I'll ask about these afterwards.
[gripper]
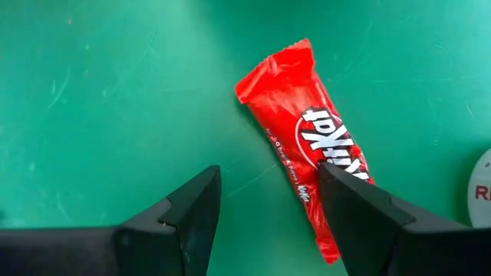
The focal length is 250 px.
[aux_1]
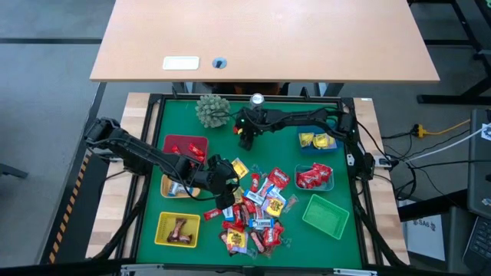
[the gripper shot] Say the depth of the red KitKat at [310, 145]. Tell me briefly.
Approximately 0.105 metres.
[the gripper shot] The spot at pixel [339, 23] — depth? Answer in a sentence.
The spot at pixel [339, 23] sits about 0.125 metres away.
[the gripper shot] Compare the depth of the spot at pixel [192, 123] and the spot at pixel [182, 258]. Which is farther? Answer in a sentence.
The spot at pixel [192, 123] is the more distant one.
